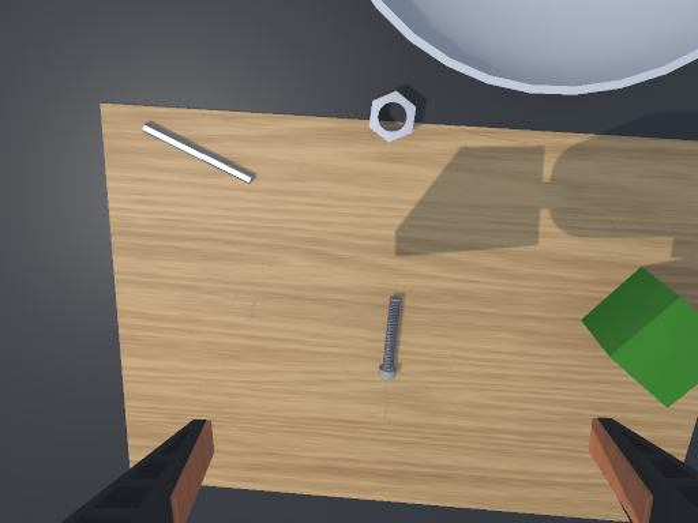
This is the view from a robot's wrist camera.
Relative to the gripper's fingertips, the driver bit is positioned 0.088 meters left, 0.068 meters up and 0.124 meters forward.
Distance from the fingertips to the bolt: 0.124 meters.
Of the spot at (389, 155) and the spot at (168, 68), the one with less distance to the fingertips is the spot at (389, 155).
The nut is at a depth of 0.255 meters.
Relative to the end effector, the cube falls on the right.
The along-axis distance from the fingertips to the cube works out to 0.086 meters.
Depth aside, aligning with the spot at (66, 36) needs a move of 0.146 meters left and 0.120 meters up.
